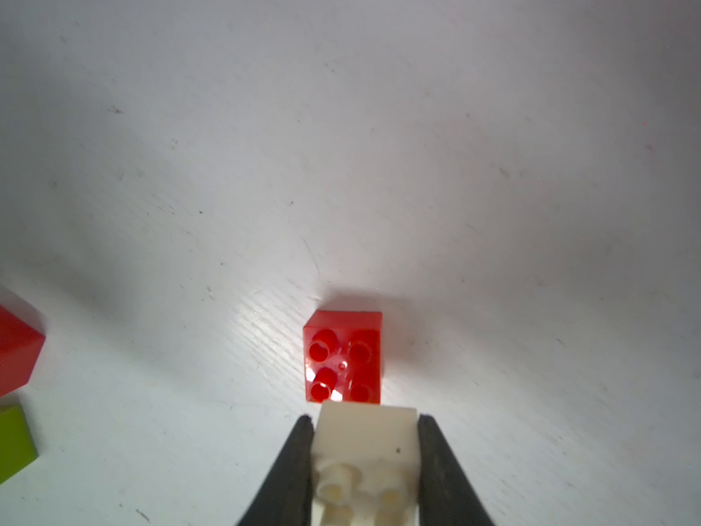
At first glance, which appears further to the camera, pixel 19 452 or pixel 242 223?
pixel 19 452

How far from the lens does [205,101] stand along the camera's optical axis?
125 millimetres

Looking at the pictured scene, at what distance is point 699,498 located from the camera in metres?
0.134

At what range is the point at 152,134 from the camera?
13.0 centimetres

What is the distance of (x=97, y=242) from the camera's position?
0.469ft

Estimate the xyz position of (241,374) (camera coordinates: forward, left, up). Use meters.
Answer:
(0.149, 0.052, -0.050)

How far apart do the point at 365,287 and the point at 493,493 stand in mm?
114

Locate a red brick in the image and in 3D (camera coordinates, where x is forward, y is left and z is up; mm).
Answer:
(343, 357), at (121, 2, -35)

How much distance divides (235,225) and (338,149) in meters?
0.054

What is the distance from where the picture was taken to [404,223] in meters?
0.127

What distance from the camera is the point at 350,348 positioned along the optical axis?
0.391 ft

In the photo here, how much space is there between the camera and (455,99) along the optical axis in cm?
11.7

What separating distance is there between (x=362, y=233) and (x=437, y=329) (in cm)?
5.3

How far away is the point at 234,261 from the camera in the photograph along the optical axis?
0.137 m

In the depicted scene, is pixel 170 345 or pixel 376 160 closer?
pixel 376 160

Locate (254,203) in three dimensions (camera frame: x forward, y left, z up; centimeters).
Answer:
(13.1, 4.1, 2.4)

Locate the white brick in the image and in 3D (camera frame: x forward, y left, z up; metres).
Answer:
(365, 442), at (0.084, -0.004, -0.046)

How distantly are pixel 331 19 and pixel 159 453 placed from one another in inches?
8.22

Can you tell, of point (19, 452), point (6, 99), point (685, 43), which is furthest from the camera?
point (19, 452)
